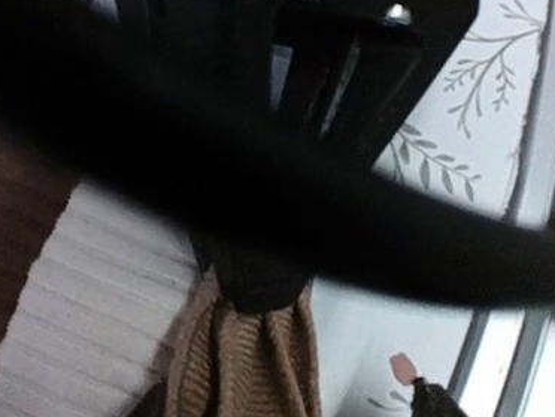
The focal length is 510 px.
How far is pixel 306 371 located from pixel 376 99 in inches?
2.29

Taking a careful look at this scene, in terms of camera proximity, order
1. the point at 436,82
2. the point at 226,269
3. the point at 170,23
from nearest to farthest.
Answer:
the point at 170,23 → the point at 226,269 → the point at 436,82

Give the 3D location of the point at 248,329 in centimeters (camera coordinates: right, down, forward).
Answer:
(-0.6, 2.5, 10.3)

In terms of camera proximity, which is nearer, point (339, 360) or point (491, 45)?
point (339, 360)

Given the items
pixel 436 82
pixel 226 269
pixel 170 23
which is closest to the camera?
pixel 170 23

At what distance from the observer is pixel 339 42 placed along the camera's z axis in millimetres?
104

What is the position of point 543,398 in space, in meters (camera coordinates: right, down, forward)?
(0.068, 0.051, 0.115)

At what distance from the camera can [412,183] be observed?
0.133m

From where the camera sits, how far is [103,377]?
0.106 meters

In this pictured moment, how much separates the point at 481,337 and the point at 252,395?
0.197 feet

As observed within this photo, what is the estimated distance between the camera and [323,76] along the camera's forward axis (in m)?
0.107

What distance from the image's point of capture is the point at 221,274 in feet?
0.321

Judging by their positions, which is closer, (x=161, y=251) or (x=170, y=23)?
(x=170, y=23)

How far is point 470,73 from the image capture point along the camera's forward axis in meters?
0.151

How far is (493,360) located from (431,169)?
0.178 feet

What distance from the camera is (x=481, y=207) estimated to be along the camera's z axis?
13.4 centimetres

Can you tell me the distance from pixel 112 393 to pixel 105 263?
0.097 ft

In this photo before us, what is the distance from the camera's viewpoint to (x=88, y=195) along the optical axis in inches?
4.61

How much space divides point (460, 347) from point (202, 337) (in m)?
0.064

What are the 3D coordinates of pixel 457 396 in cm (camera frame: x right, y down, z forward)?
(4.3, 4.7, 11.4)

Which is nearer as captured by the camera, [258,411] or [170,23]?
[170,23]

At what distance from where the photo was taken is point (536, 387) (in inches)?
4.57
